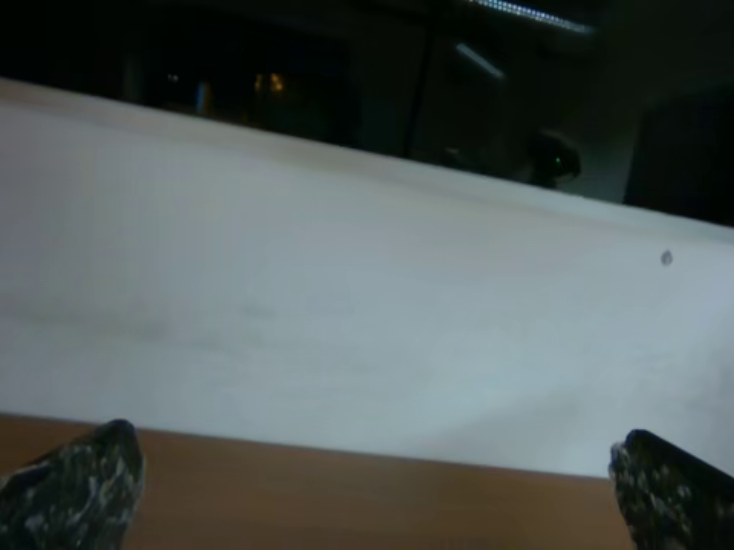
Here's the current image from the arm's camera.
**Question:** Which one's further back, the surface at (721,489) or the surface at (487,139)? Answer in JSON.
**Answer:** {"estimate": "surface at (487,139)"}

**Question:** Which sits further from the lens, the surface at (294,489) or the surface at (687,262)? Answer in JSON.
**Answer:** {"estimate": "surface at (687,262)"}

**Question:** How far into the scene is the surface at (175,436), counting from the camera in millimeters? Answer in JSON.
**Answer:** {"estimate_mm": 632}

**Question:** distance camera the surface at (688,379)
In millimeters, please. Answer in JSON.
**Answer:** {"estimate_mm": 698}

